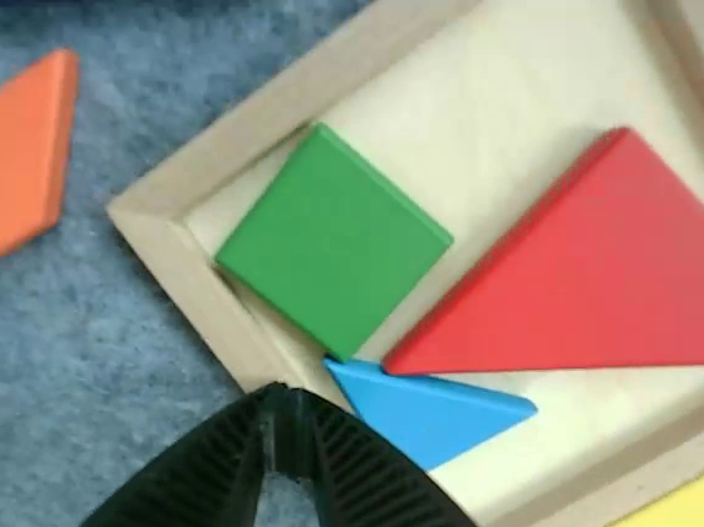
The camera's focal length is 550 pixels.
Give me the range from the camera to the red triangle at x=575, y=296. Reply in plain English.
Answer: Close to 113 mm.
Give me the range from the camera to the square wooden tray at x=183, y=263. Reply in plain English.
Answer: Close to 115 mm.
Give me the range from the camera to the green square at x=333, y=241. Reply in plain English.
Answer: Close to 113 mm.
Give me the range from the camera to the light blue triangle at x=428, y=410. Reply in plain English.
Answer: Close to 122 mm.
